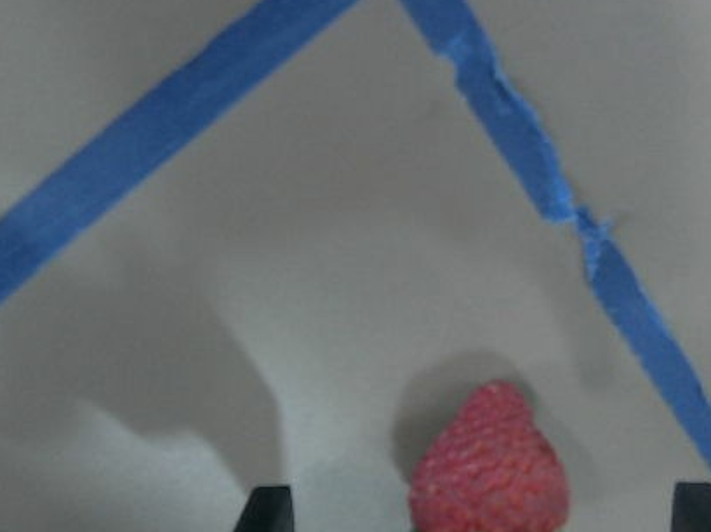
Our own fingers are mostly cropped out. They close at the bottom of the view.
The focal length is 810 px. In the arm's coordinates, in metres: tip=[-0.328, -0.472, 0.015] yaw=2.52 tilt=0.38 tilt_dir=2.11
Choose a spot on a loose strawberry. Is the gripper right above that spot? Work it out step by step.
Loose strawberry: pixel (489, 473)
Where the gripper would land: (483, 518)
Error right in the image ≈ -0.001 m
Error up in the image ≈ 0.014 m
Image right, in the arm's axes = (cos(yaw), sin(yaw)) = (cos(2.52), sin(2.52)) = (-0.813, 0.582)
Image up, in the arm's axes = (-sin(yaw), cos(yaw)) = (-0.582, -0.813)
Move = error right × image right + error up × image up = -0.001 × (-0.813, 0.582) + 0.014 × (-0.582, -0.813) = (-0.007, -0.012) m
New position = tip + move = (-0.328, -0.472) + (-0.007, -0.012) = (-0.335, -0.484) m
Length of the move = √((-0.007)² + (-0.012)²) = 0.014 m
Lined up (within 0.02 m)? 0.014 < 0.02, so yes
